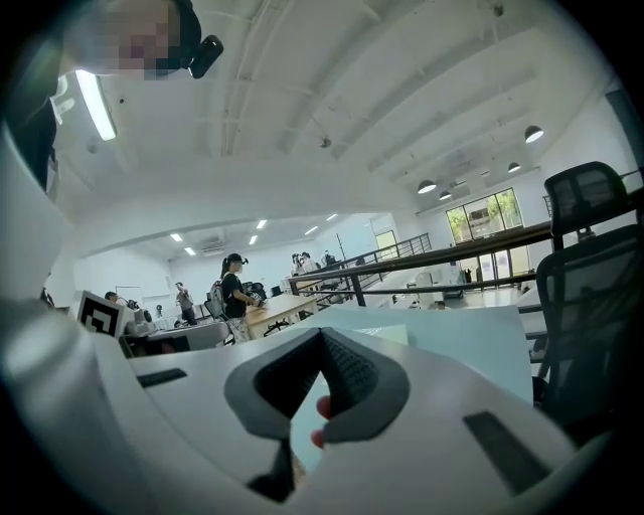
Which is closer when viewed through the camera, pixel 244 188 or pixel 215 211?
pixel 215 211

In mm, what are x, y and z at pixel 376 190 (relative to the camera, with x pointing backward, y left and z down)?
(-4725, -1843, -2084)

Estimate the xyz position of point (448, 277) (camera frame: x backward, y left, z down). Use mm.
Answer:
(-6547, -6634, 1307)

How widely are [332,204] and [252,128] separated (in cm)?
231.0

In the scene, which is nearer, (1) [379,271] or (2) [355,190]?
(1) [379,271]

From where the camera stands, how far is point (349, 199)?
3.879 metres

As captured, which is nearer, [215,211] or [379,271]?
[379,271]

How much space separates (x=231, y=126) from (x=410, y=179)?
6.318 metres

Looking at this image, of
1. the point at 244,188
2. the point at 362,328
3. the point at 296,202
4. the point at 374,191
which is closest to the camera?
the point at 362,328

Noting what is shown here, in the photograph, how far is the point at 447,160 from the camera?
13.372 feet

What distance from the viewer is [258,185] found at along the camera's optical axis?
2.512 m

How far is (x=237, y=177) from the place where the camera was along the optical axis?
90.73 inches

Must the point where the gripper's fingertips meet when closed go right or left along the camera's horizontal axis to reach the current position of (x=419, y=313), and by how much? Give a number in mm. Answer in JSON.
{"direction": "right", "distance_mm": 514}

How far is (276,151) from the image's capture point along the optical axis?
280.8cm

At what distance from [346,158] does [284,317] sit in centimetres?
427.0

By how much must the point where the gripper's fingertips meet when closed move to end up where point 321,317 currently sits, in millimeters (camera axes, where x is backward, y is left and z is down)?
(-963, -2, 431)

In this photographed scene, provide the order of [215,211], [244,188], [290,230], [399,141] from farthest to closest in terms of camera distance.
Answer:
1. [290,230]
2. [399,141]
3. [244,188]
4. [215,211]

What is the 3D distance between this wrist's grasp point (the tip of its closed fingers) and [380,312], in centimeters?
89.6

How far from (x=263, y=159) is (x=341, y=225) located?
13.192 ft

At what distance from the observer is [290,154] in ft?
9.789

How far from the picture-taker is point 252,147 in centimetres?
247.7

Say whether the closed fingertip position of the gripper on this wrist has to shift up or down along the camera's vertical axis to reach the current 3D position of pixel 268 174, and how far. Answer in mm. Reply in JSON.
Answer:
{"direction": "up", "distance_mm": 1567}

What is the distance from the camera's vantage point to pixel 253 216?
239.2 centimetres

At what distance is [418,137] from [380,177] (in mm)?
2062

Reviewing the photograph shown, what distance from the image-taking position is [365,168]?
4572 mm

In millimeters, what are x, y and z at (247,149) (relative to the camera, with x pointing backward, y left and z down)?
(-2456, 1477, -2028)

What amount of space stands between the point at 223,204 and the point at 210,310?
6.325 ft
